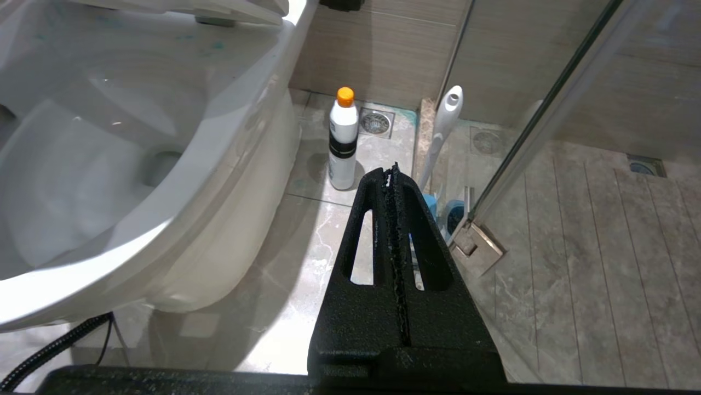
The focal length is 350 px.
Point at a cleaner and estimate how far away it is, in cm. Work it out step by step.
Pixel: (344, 111)
Opposite edges: (329, 138), (357, 138)
Size in the image = 357 − 329 = 28 px
Real size ≈ 5.6 cm
Distance from the camera = focal length × real size ÷ size in the image = 350 × 5.6 ÷ 28 = 70.0 cm
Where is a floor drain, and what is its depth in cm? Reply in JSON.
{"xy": [375, 119], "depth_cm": 96.8}
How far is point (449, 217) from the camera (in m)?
0.543
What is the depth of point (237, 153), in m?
0.450
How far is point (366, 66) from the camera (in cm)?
90.2
